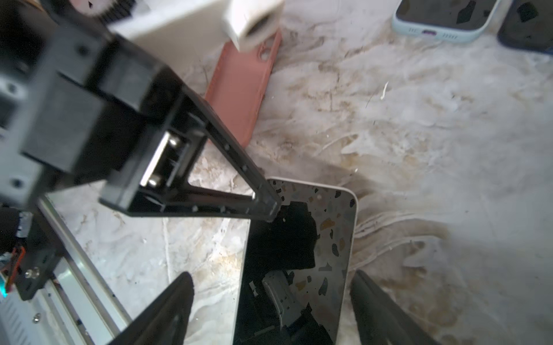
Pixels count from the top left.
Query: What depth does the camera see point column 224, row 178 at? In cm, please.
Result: 20.9
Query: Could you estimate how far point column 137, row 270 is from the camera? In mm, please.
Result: 213
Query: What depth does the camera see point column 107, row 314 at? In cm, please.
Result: 21.0
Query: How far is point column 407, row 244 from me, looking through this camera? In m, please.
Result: 0.146
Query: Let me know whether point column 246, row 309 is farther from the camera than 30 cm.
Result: No
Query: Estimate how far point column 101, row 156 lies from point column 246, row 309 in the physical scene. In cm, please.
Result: 11.8
